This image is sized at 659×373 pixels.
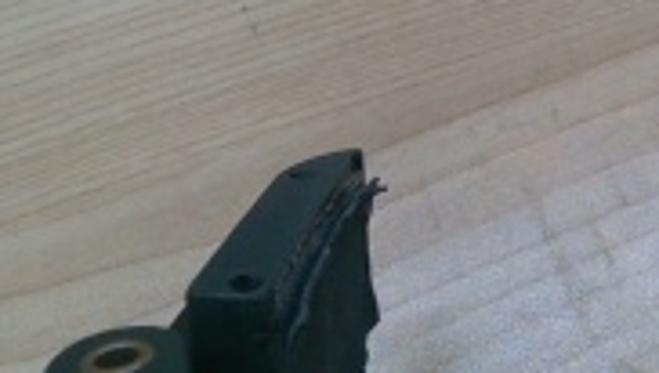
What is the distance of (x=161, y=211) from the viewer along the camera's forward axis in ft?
0.539

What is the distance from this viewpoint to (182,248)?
0.160 metres

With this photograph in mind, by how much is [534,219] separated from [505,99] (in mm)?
27

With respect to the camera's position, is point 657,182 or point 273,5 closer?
point 657,182

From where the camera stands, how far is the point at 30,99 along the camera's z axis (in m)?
0.182

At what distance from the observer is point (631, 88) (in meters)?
0.153

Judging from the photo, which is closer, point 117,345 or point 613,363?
point 117,345

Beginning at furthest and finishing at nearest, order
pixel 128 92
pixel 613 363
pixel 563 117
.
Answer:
pixel 128 92, pixel 563 117, pixel 613 363

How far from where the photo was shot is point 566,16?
163 millimetres

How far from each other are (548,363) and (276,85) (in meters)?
0.080

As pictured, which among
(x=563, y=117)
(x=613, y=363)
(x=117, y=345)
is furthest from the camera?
(x=563, y=117)

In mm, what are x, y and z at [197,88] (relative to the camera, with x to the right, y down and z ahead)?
(-27, -21, 174)

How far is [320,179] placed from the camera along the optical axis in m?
0.093

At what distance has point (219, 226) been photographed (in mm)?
160

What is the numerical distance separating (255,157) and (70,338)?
4.7 centimetres

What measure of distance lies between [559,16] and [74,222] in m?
0.107

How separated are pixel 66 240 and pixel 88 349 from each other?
0.098 metres

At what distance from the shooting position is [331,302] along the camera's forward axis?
0.084 m

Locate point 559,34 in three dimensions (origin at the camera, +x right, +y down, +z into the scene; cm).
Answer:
(4.9, -3.3, 16.1)

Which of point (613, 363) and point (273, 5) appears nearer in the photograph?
point (613, 363)

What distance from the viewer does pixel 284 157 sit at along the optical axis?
0.163 metres

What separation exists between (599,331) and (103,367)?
9.3cm

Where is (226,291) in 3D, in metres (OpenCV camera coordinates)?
(-0.008, 0.009, 0.071)
